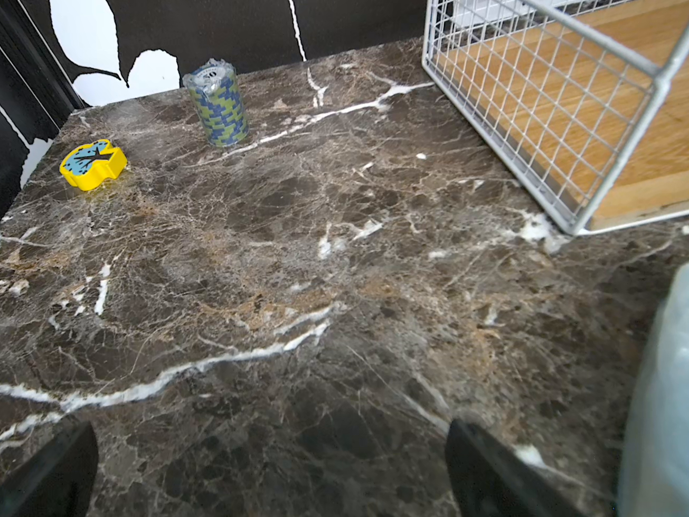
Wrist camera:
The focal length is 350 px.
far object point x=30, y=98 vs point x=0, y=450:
point x=30, y=98
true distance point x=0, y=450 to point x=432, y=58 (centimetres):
39.5
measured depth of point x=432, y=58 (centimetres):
32.3
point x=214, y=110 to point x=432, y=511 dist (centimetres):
26.9
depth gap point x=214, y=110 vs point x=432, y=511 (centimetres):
12.1
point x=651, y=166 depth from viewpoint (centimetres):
22.0
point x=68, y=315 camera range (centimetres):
20.0
